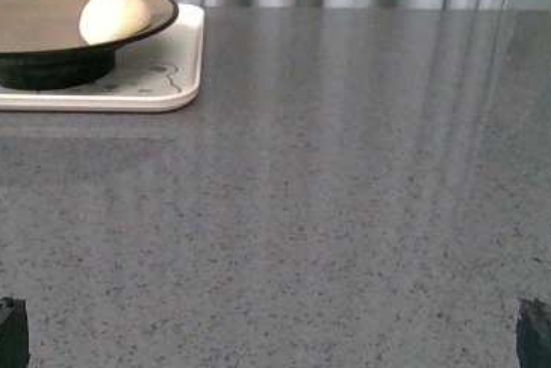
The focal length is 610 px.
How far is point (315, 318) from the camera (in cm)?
26.1
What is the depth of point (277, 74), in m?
0.520
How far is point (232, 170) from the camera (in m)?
0.375
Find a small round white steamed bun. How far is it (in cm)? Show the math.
Pixel: (114, 14)
Endpoints: (79, 25), (145, 3)
Span in pixels = √((145 − 79)² + (25 − 3)²) = 70 px
Physical span ≈ 5.5 cm
Depth = focal length × physical span ÷ span in pixels = 610 × 5.5 ÷ 70 = 47.9 cm
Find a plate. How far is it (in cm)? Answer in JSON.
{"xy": [17, 29], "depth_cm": 55.2}
